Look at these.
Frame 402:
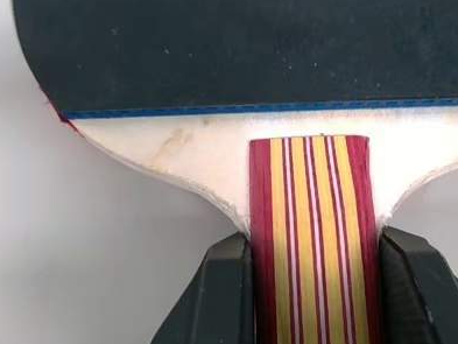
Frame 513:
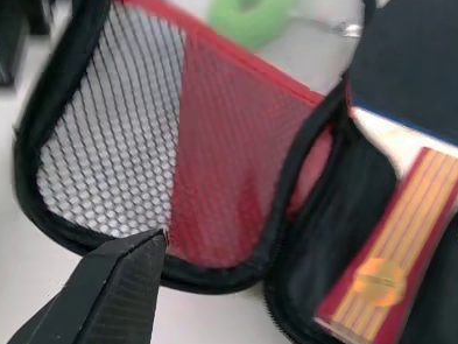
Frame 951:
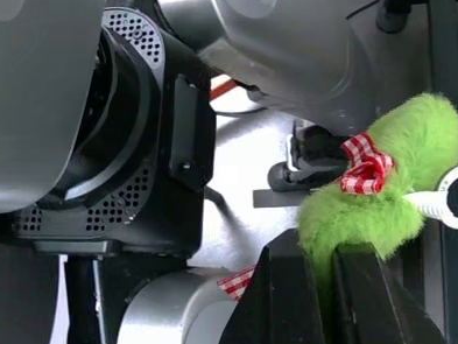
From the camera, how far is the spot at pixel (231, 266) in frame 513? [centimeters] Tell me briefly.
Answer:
22.1 centimetres, roughly.
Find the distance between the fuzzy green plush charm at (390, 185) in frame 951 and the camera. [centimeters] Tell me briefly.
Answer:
Looks like 9.1 centimetres.
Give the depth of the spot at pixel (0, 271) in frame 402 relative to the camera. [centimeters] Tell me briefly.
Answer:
Approximately 11.4 centimetres.
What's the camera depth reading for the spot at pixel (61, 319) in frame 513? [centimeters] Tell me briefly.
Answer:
6.7 centimetres, roughly.
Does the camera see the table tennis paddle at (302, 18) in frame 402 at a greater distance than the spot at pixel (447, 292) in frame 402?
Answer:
Yes
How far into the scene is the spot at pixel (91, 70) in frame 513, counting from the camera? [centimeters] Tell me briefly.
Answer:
Estimated at 20.0 centimetres.
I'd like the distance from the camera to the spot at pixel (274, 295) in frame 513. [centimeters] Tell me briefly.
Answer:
21.0 centimetres, roughly.
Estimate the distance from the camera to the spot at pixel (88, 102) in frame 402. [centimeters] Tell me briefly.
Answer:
I'd say 10.2 centimetres.
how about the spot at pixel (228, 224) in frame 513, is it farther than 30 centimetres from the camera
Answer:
No
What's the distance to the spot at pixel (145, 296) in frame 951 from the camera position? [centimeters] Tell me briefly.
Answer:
It's 24.8 centimetres away.
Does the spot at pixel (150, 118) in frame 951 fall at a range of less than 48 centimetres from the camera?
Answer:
Yes
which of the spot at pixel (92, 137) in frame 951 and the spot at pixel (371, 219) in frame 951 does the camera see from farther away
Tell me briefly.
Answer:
I'd go with the spot at pixel (92, 137) in frame 951.
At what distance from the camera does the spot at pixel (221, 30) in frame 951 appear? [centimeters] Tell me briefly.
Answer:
That's 28.9 centimetres.
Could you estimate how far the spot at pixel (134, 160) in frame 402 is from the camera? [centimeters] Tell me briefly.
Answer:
About 10.2 centimetres.
